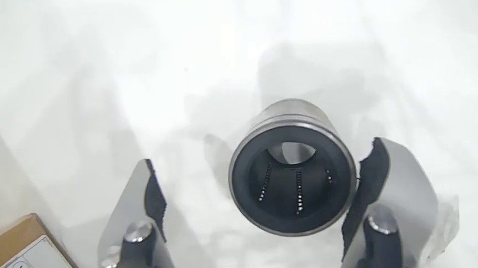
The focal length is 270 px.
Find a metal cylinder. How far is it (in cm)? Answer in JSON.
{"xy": [295, 132], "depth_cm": 9.4}
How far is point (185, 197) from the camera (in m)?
0.197
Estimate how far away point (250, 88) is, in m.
0.164
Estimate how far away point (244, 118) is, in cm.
17.1
